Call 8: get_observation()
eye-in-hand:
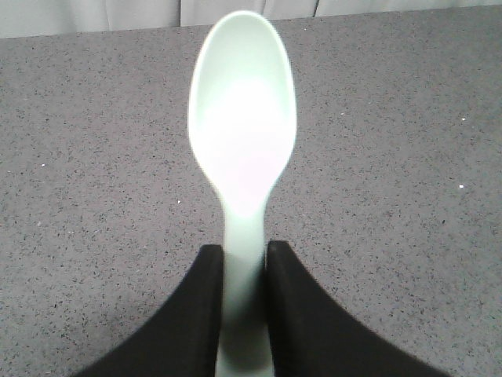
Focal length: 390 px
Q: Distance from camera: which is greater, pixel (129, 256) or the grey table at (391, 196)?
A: the grey table at (391, 196)
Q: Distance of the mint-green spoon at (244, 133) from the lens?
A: 12 centimeters
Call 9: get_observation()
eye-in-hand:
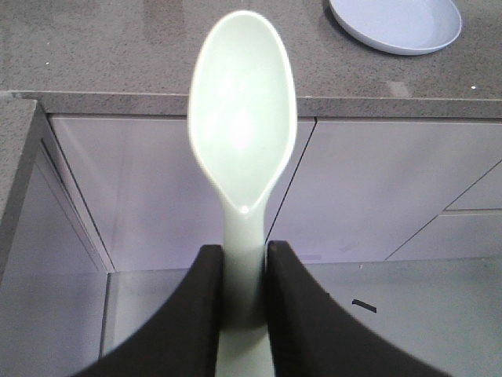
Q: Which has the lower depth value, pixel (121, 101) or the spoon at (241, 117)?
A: the spoon at (241, 117)
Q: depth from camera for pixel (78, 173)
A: 67 centimeters
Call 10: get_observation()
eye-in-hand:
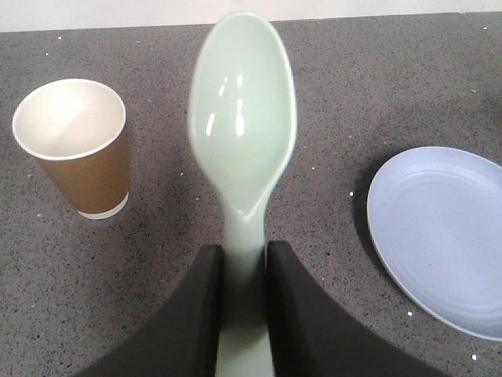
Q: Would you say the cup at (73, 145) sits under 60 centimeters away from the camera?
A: yes
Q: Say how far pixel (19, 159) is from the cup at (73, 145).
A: 12 centimeters
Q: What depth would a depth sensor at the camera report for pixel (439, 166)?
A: 48 centimeters
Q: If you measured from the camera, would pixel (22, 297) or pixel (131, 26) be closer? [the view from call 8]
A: pixel (22, 297)
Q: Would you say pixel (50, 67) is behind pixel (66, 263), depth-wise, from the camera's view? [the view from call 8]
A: yes
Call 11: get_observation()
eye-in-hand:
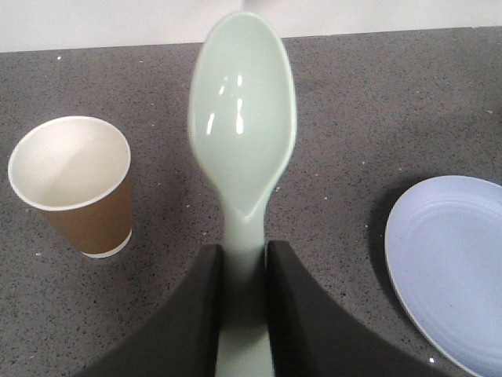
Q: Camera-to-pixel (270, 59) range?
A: 12 centimeters
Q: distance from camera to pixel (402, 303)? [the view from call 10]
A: 40 centimeters
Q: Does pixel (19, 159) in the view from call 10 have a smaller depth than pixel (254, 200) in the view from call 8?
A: no
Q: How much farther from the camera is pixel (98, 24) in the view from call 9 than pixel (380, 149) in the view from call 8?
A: 8 centimeters
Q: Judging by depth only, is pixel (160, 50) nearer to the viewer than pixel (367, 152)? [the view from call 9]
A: yes
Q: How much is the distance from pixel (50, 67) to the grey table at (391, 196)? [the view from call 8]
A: 47 centimeters
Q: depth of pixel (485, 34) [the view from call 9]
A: 68 centimeters
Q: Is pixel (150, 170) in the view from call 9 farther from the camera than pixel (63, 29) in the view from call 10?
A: yes
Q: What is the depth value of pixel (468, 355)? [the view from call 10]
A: 38 centimeters
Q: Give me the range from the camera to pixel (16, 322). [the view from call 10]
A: 35 centimeters
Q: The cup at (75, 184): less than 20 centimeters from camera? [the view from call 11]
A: no
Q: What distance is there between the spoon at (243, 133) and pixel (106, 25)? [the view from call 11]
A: 50 centimeters
